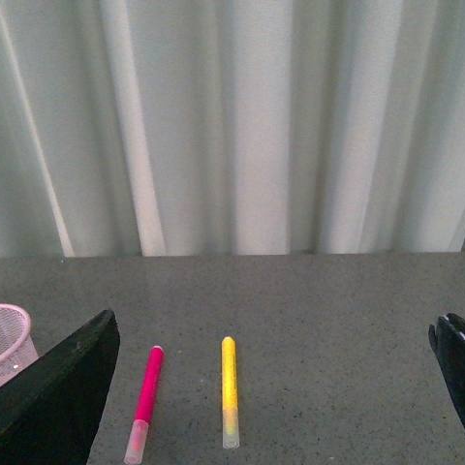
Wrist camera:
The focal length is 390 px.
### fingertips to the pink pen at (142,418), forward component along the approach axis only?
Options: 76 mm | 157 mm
157 mm

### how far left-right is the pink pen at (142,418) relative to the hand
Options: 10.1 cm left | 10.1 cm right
10.1 cm left

